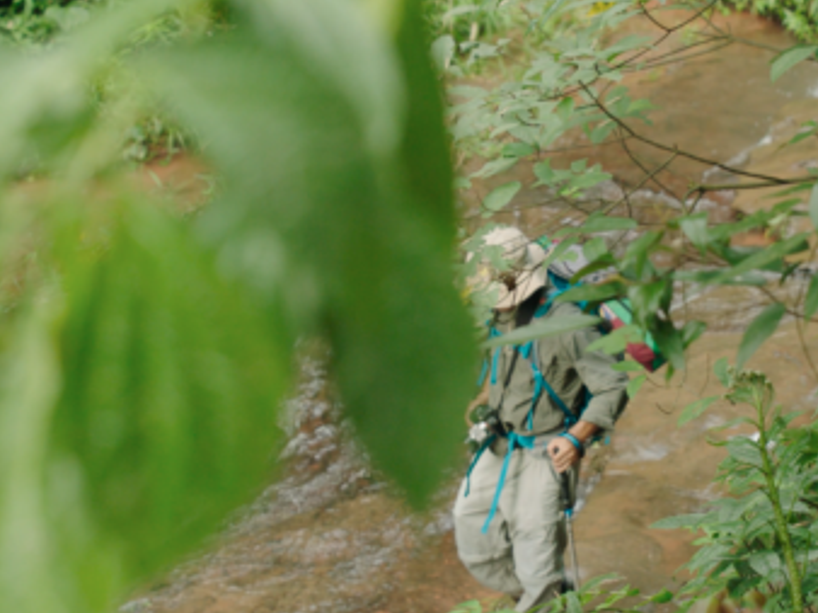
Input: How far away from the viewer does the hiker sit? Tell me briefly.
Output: It's roughly 16.3 feet from the lens.
